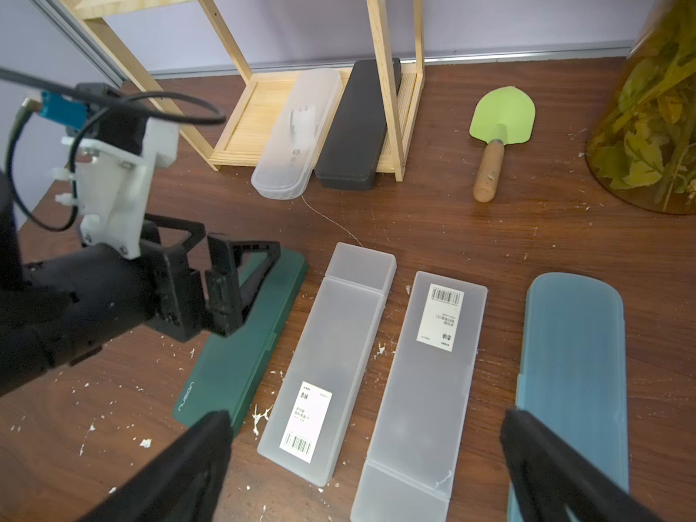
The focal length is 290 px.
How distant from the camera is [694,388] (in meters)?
0.228

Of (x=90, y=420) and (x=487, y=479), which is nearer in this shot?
(x=487, y=479)

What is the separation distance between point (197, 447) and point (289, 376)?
0.774 ft

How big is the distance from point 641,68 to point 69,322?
47.1cm

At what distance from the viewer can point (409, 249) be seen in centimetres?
34.4

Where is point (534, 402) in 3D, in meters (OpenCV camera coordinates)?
(0.156, 0.110, 0.240)

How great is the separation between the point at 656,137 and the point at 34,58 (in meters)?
0.992

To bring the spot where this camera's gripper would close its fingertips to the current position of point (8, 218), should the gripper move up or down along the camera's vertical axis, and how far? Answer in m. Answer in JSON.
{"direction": "up", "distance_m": 0.066}

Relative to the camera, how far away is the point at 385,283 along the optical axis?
31.6cm

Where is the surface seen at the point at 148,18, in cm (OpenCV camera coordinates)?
(-36.5, -41.4, 54.7)

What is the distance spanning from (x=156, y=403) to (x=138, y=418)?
0.94 inches

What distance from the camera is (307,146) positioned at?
1.335ft

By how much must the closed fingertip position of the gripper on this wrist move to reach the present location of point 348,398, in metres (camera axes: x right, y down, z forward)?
(-0.002, 0.071, 0.184)

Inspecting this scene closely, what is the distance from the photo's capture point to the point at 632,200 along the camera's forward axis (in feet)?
0.973

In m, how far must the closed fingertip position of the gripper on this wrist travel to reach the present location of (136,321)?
0.180

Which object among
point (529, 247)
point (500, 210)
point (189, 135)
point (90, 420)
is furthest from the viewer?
point (189, 135)

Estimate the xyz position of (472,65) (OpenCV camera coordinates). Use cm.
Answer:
(19.0, -27.8, 44.3)

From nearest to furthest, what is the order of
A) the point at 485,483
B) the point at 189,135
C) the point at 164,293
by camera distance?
the point at 164,293 → the point at 485,483 → the point at 189,135

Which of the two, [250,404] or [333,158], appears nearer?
[250,404]

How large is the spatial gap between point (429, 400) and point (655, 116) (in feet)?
1.024

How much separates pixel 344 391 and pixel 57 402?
1.266 feet

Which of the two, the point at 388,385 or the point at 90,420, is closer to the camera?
the point at 388,385

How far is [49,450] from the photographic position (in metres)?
0.356

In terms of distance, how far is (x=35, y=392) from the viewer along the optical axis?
1.309 feet

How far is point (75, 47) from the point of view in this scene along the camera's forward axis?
64.3cm

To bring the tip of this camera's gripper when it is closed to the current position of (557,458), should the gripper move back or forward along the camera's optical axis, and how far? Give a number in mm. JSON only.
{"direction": "back", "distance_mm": 26}

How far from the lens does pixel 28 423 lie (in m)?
0.382
